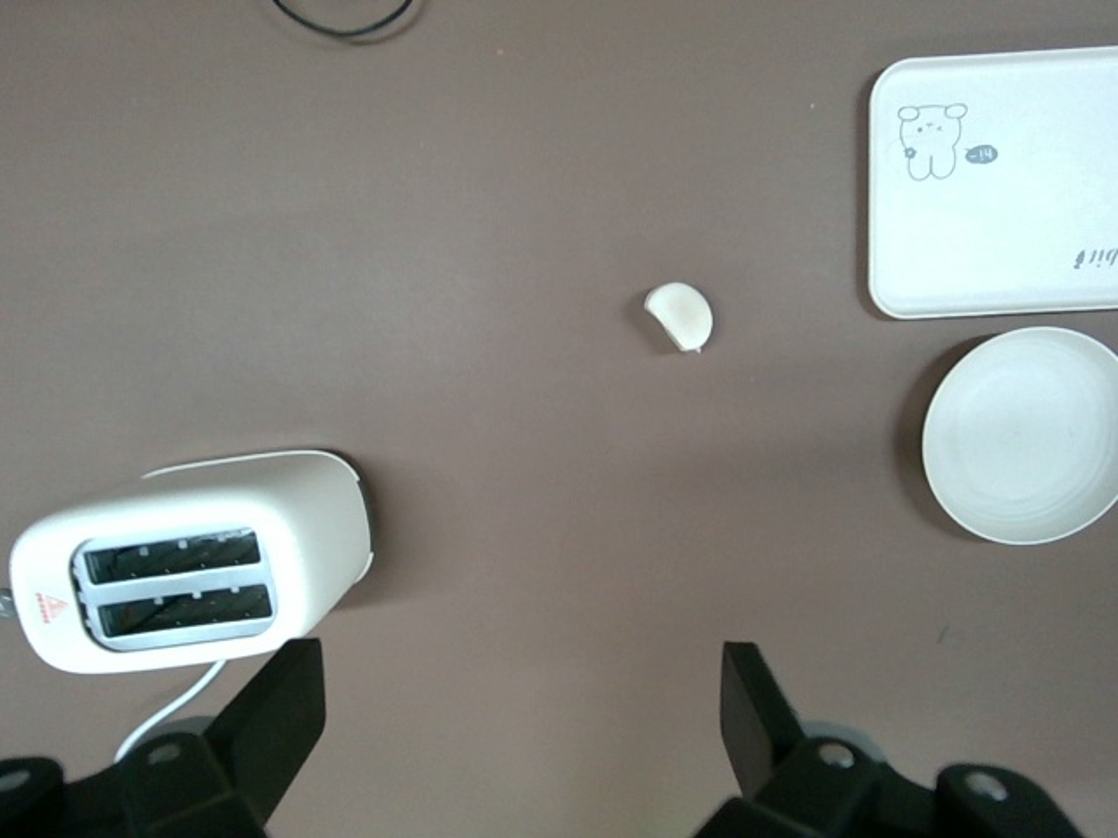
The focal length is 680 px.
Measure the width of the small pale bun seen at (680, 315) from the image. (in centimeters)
4.6 centimeters wide.

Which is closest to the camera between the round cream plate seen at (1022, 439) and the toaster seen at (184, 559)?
Should be the toaster.

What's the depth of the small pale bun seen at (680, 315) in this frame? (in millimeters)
The small pale bun seen at (680, 315) sits about 595 millimeters away.

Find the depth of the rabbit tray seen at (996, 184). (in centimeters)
About 59.5 centimeters.

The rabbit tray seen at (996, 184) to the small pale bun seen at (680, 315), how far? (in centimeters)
Roughly 30.5 centimeters.

